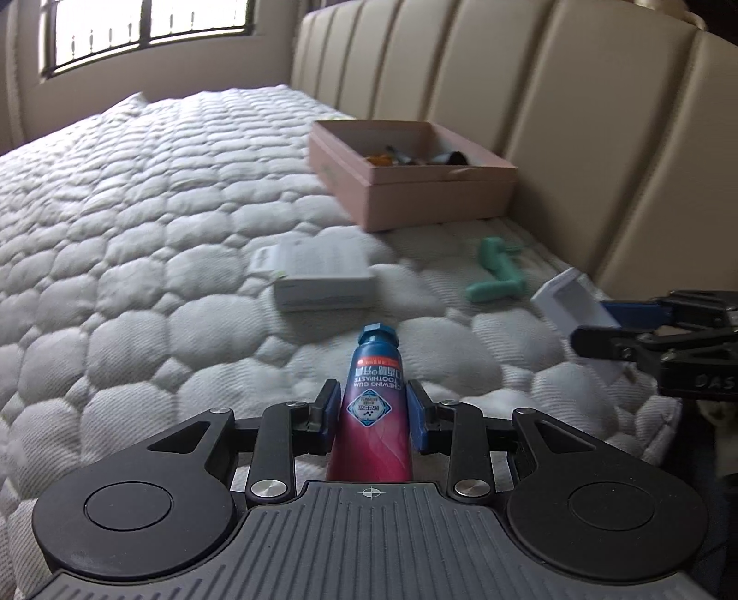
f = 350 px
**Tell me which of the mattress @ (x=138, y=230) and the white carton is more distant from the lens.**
The mattress.

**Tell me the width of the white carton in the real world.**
Approximately 0.071 m.

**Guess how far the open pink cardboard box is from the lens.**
Approximately 0.314 m.

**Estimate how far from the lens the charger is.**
Approximately 0.185 m.

